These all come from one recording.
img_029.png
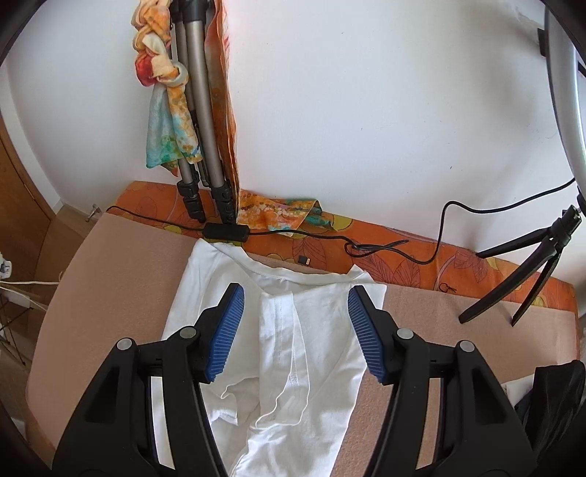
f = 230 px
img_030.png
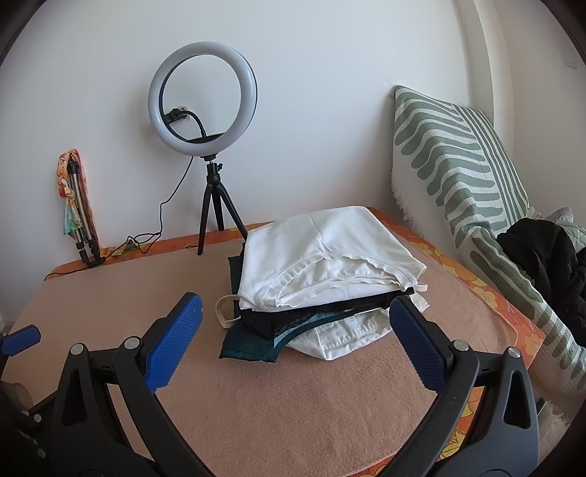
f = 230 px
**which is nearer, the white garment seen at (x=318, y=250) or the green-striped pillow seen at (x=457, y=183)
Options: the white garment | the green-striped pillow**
the white garment

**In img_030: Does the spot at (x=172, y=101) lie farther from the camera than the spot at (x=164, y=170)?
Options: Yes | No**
No

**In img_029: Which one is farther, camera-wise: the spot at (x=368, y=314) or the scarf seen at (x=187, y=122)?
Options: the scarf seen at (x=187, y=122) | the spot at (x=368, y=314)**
the scarf seen at (x=187, y=122)

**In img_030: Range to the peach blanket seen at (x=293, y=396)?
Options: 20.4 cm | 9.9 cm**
20.4 cm

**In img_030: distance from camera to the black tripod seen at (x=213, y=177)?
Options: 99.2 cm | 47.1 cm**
47.1 cm

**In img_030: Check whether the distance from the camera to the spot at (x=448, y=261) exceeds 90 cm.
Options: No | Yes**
No

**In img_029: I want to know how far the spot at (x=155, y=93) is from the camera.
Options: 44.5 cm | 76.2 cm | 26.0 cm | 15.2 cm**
15.2 cm

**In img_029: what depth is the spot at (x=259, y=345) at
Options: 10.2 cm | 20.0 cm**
20.0 cm

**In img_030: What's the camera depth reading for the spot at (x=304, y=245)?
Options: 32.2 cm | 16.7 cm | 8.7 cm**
32.2 cm

